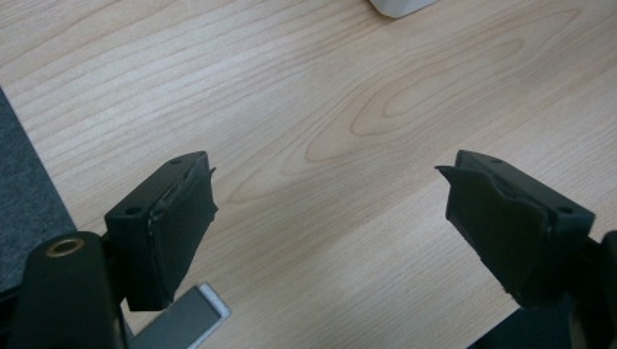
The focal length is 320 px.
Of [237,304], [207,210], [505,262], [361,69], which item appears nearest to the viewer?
[505,262]

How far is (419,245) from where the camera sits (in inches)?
6.96

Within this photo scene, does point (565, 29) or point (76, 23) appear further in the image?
point (565, 29)

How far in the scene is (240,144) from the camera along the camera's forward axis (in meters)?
0.172

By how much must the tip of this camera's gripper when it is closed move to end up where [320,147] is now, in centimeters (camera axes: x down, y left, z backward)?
(-1.1, -0.2, -6.9)

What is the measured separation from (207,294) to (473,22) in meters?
0.224

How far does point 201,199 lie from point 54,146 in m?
0.118

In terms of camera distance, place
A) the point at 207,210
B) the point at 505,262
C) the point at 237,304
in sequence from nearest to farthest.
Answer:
1. the point at 505,262
2. the point at 207,210
3. the point at 237,304

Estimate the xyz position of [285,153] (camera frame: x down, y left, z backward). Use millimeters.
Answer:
(-12, 13, -174)

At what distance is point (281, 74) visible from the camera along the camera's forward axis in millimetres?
180

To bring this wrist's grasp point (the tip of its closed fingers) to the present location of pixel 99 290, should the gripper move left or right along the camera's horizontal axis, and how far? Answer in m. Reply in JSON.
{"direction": "left", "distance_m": 0.043}

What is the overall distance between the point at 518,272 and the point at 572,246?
0.013 meters

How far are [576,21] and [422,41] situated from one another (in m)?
0.110

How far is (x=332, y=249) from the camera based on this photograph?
171 millimetres

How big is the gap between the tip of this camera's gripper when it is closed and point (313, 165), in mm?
68

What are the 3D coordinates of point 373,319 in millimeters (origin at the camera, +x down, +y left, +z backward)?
(77, -35, -169)

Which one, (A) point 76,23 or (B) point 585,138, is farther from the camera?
(B) point 585,138

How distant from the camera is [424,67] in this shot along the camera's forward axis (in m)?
0.190

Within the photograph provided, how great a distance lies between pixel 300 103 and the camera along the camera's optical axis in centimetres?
17.9

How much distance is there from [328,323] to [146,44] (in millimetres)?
181

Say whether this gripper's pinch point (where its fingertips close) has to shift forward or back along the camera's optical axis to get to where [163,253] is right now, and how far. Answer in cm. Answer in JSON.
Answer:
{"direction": "back", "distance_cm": 3.4}

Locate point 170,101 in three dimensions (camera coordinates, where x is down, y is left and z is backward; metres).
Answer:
(-0.040, 0.075, -0.171)

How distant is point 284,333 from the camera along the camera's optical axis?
0.533 feet

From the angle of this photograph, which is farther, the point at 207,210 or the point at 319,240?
the point at 319,240

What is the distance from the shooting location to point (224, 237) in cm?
16.5

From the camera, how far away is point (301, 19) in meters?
0.185

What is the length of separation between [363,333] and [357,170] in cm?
8.7
